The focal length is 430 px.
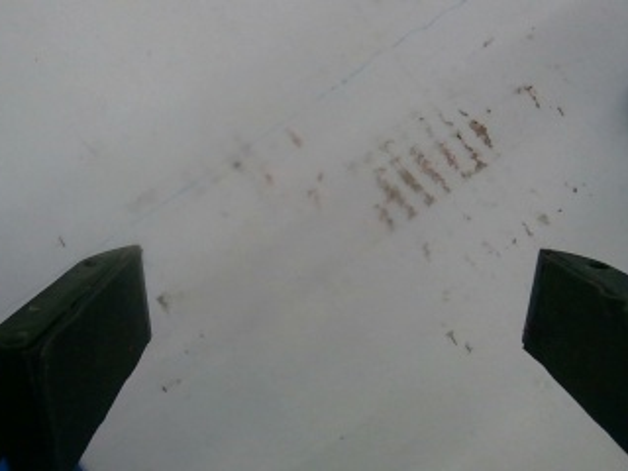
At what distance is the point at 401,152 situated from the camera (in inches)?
8.59

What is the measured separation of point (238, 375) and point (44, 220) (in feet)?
0.402

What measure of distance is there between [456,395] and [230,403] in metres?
0.112

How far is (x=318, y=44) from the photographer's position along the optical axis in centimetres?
21.8

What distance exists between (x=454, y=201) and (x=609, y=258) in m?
0.086

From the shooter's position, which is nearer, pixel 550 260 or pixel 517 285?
pixel 550 260

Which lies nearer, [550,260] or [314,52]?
[550,260]

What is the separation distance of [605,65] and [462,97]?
79 millimetres

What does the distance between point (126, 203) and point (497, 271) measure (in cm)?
18.9

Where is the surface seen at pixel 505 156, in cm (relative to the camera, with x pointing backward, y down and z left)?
(-22.2, -4.1, -9.8)

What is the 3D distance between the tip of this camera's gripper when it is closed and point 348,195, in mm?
106

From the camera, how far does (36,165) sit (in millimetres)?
204

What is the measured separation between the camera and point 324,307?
0.693 ft

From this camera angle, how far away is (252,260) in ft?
0.688

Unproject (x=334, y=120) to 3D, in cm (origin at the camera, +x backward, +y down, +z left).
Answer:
(-21.6, -5.8, -1.0)

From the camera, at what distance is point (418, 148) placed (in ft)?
0.718

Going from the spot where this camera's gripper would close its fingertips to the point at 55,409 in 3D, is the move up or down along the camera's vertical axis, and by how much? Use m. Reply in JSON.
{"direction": "down", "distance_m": 0.018}

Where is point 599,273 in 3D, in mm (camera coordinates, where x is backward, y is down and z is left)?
(-78, 7, -51)

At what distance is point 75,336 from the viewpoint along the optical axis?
6.6 cm

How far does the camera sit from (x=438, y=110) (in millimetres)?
221

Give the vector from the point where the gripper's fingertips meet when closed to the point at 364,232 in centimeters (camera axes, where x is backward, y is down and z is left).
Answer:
(-10.1, -0.9, -2.1)

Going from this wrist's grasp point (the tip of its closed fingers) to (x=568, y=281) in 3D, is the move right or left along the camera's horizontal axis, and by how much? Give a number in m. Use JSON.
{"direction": "right", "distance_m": 0.043}

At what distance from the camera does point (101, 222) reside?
0.672 feet

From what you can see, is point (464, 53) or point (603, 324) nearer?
point (603, 324)

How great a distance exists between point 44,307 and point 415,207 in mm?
179
